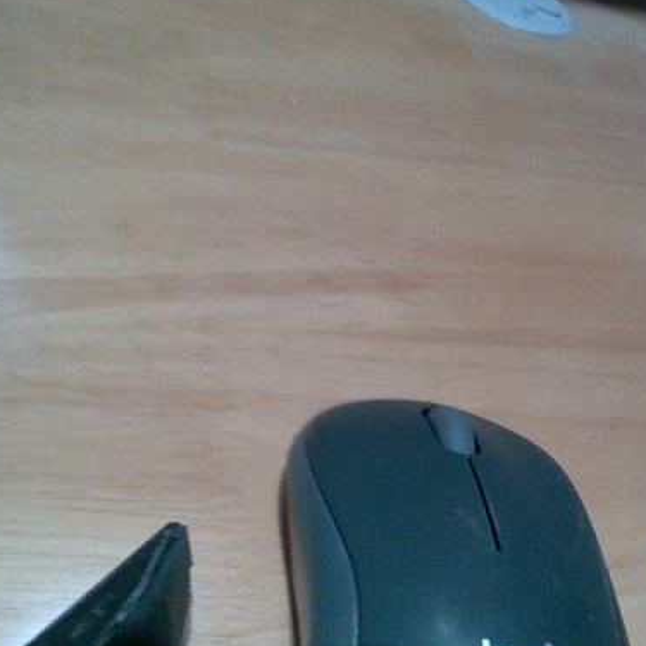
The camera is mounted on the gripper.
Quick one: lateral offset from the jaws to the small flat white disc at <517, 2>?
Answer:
3.2 inches to the right.
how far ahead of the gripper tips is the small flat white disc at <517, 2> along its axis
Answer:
Approximately 15.0 inches.
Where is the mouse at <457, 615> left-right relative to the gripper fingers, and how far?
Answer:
0.3 inches to the right.
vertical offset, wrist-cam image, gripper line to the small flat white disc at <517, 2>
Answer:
2.8 inches up.
